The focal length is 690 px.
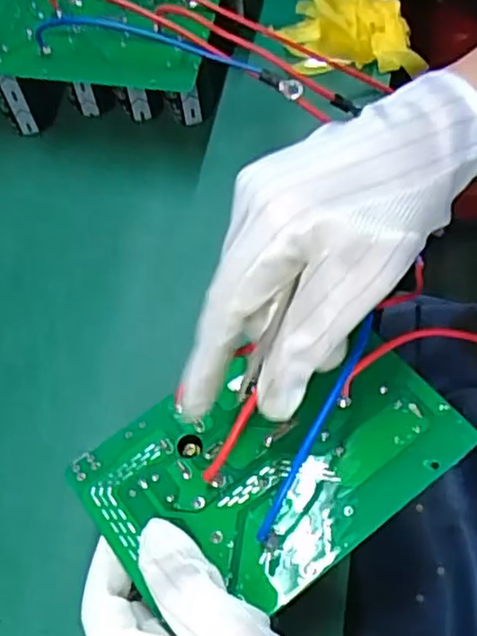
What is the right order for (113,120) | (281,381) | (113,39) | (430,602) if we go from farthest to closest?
(113,120)
(113,39)
(430,602)
(281,381)

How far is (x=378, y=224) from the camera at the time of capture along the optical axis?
10.01 inches

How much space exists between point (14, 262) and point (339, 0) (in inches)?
11.47

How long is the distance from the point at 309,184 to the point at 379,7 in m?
0.349

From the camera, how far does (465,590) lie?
38.8 cm

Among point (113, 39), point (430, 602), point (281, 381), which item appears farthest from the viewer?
point (113, 39)

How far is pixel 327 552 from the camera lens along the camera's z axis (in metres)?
0.286

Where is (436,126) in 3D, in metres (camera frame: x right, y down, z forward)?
(0.076, -0.073, 0.266)

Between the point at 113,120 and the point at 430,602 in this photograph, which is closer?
the point at 430,602

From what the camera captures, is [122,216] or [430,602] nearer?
[430,602]

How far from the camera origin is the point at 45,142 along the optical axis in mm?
495

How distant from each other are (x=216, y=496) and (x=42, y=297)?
19.2cm

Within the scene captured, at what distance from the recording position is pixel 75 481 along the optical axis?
31.7cm

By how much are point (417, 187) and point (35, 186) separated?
0.303 meters

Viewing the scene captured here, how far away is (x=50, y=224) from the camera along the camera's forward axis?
462 millimetres

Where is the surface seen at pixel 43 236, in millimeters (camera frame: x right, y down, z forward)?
(-127, -53, 456)

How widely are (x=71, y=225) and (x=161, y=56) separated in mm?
123

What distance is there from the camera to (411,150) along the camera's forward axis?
26.1cm

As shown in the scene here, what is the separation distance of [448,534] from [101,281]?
26.4 cm

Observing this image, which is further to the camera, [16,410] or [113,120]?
[113,120]

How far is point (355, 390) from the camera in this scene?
1.059 feet

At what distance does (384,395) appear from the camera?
320 millimetres

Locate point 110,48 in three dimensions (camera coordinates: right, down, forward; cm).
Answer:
(-8.2, -17.2, 45.4)
